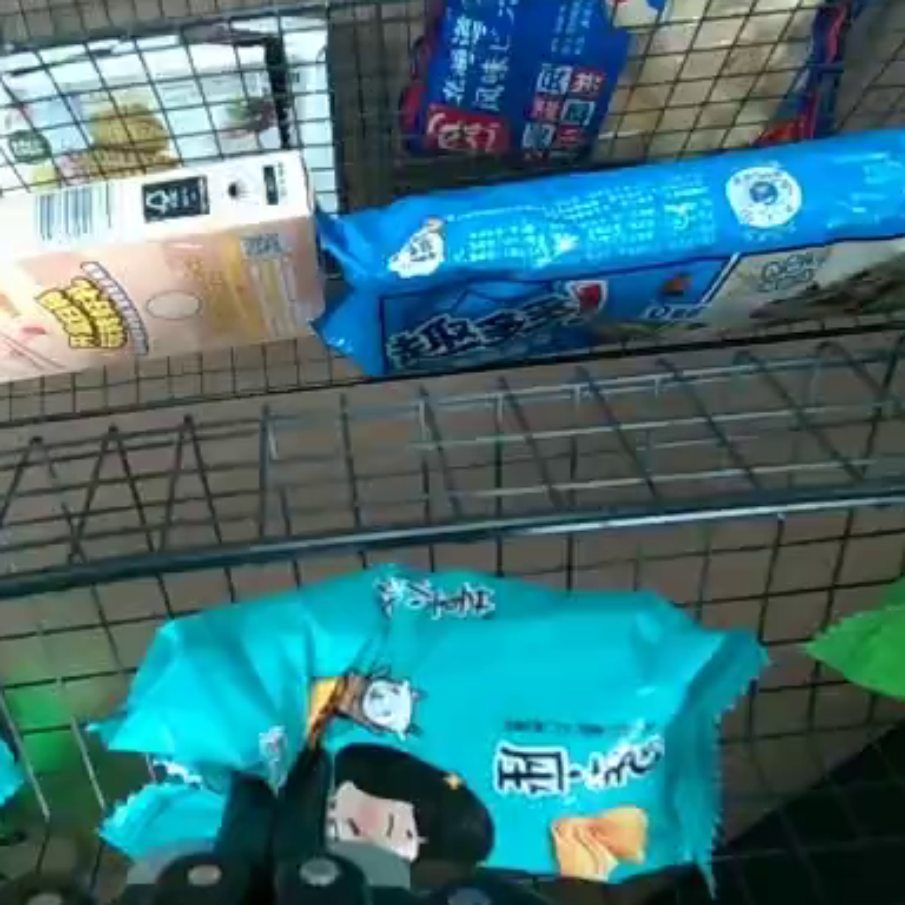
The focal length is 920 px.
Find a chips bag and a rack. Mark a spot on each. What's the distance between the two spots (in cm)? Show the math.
Chips bag: at (510, 727), depth ~ 14.8 cm
Rack: at (60, 569), depth ~ 12.1 cm
Difference in the image plane ~ 7.1 cm
Depth difference = 14.8 - 12.1 = 2.7 cm
Straight-line distance = sqrt(difference in the image plane**2 + depth difference**2) = sqrt(7.1**2 + 2.7**2) = 7.6 cm
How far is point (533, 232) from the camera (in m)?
0.285
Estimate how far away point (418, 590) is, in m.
0.162
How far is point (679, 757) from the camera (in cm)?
14.9
